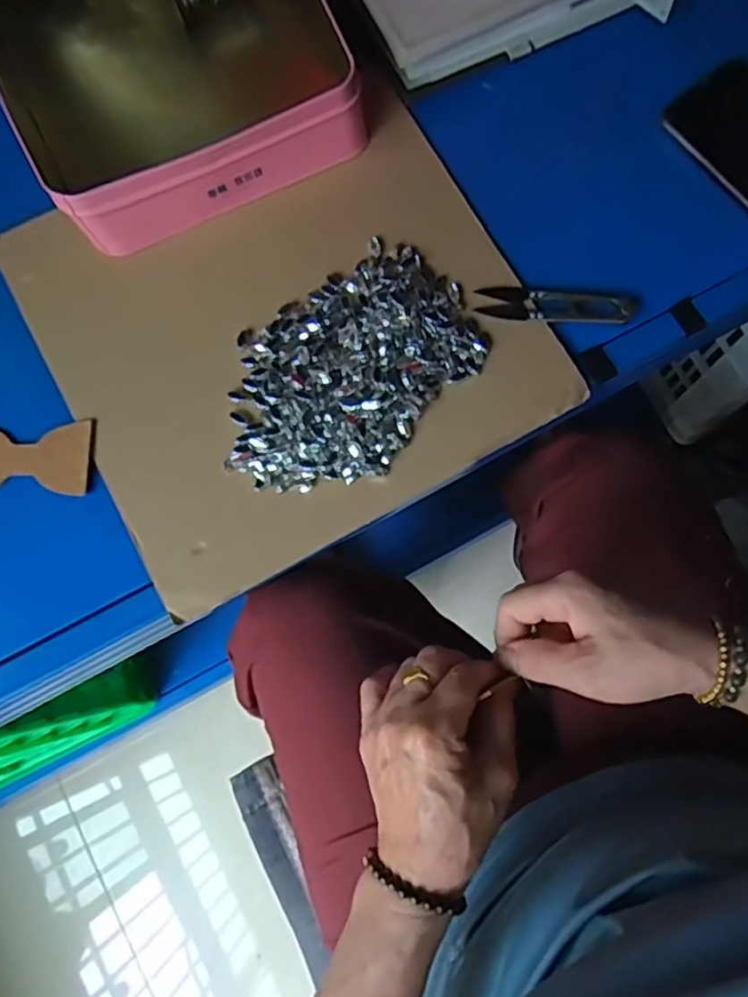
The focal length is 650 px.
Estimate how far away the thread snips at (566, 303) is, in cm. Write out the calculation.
Endpoints: (474, 293), (639, 304)
Physical size ≈ 10.7 cm
Size in the image = √((639 − 474)² + (304 − 293)²) = 165 px
Depth = focal length × physical size / size in the image = 650 × 10.7 / 165 = 42.2 cm
